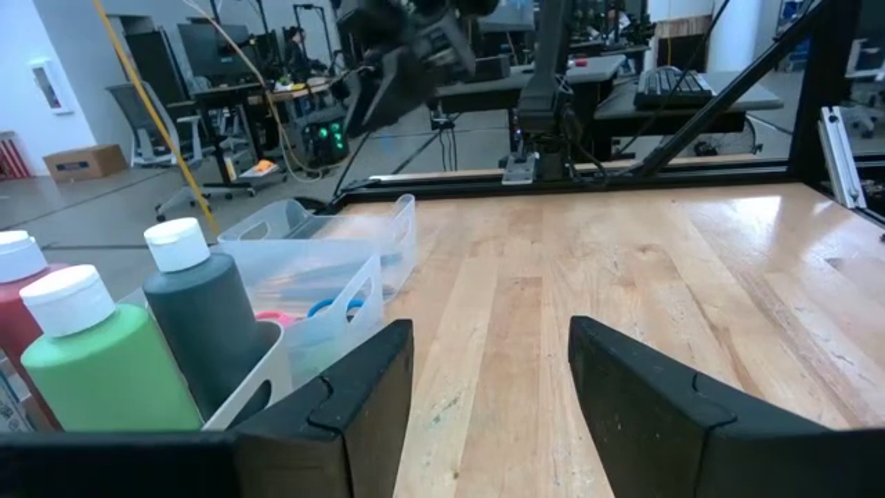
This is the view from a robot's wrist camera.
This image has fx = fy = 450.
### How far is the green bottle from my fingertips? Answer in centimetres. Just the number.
18

